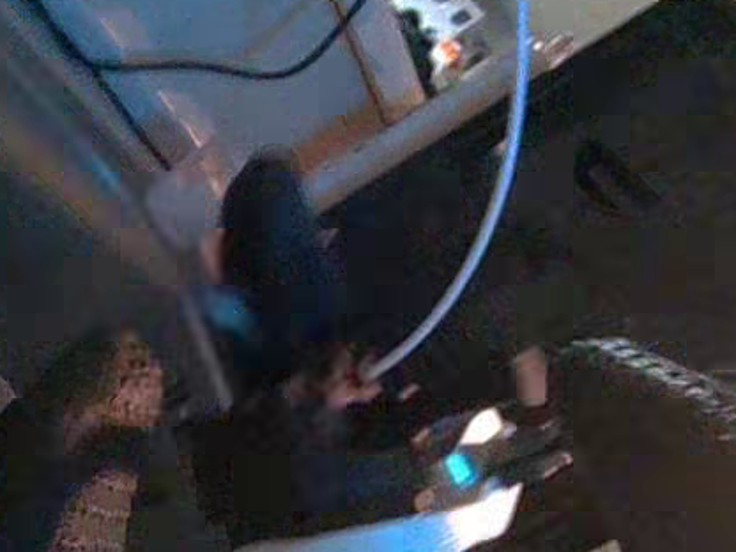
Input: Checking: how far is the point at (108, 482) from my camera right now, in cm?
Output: 8.0 centimetres.
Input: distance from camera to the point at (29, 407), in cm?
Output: 7.5 centimetres.
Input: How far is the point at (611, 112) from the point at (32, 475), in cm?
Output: 55.2 centimetres.
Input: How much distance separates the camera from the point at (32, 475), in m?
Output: 0.067 metres.
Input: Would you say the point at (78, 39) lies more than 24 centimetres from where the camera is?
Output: Yes.
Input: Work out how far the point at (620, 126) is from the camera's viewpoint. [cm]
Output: 55.0 centimetres.
